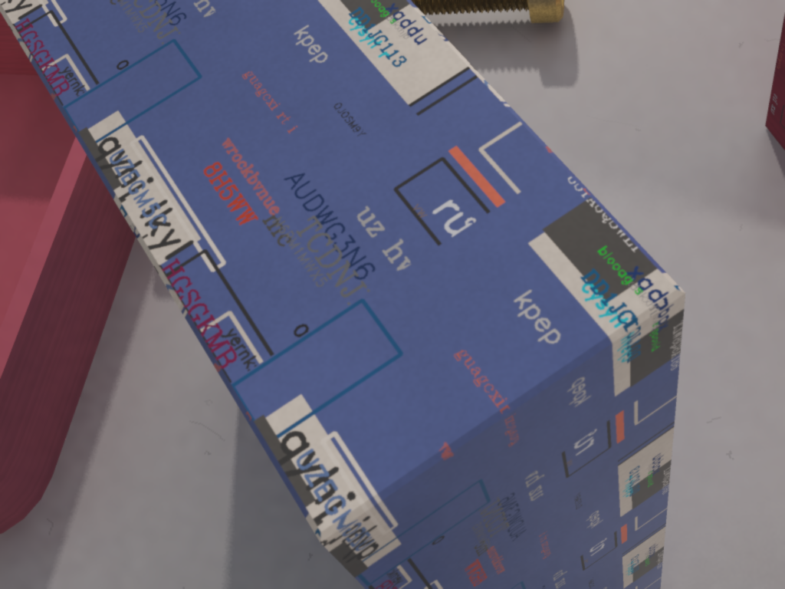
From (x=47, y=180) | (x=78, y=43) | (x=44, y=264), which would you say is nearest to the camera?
(x=78, y=43)

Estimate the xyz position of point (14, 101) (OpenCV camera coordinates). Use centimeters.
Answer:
(-16.3, -8.3, 46.3)

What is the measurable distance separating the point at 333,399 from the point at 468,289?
23 mm

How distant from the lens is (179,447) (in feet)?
1.228

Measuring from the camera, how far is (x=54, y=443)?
14.88 inches

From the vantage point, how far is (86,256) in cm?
38.7

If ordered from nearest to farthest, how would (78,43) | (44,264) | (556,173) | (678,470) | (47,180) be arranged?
(556,173) < (78,43) < (678,470) < (44,264) < (47,180)

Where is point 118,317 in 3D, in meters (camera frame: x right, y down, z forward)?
(-0.103, 0.009, 0.405)

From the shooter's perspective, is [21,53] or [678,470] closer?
[678,470]

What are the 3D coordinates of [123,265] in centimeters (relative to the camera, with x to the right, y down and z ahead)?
(-10.3, -1.1, 41.4)

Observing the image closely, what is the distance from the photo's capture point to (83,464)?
1.242 feet

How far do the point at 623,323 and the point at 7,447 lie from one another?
268mm

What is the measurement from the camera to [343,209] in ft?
0.512

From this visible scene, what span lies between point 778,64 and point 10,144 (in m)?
0.304

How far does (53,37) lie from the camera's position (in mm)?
185

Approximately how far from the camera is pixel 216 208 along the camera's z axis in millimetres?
161

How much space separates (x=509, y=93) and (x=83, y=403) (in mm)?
198

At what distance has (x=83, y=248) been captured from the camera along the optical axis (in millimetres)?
385

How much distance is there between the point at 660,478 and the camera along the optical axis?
0.666ft

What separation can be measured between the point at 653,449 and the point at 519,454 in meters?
0.045

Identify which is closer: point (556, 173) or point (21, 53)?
point (556, 173)

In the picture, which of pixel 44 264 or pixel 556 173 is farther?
pixel 44 264
